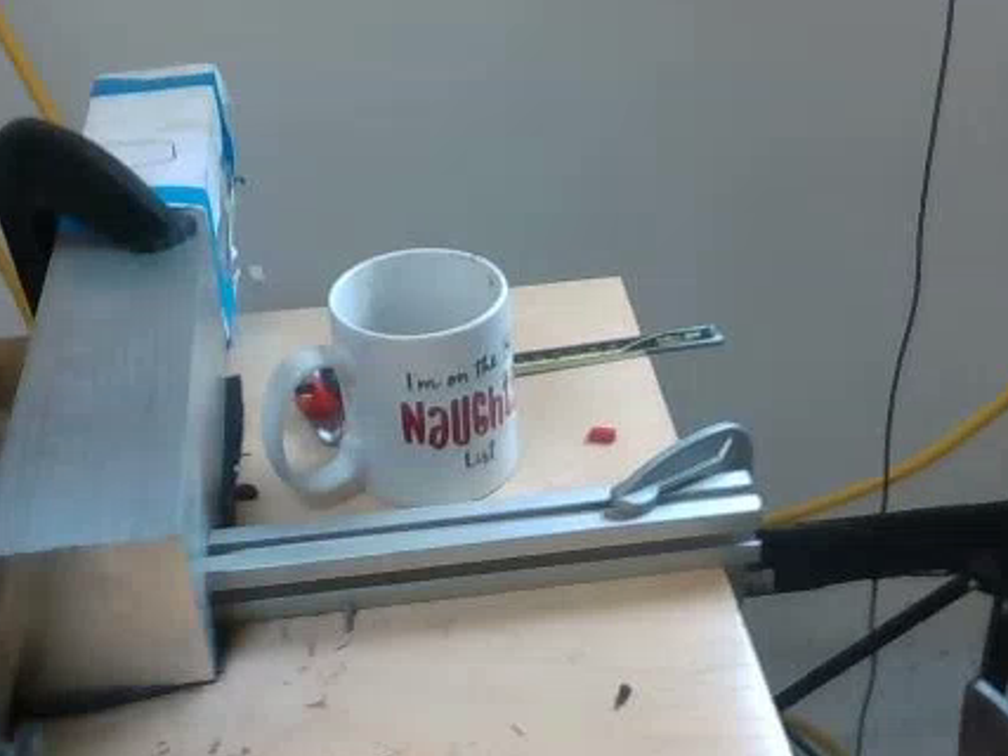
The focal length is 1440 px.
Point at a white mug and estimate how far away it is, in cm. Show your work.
Location: (423, 353)
Edges: (267, 386), (510, 371)
Size in pixels = sqrt((510 - 267)^2 + (386 - 371)^2) = 243 px
True size: about 10.9 cm
Depth = focal length * true size / size in pixels = 1440 * 10.9 / 243 = 64.6 cm
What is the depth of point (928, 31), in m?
1.204
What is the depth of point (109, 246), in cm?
73.5
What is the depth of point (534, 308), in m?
0.814
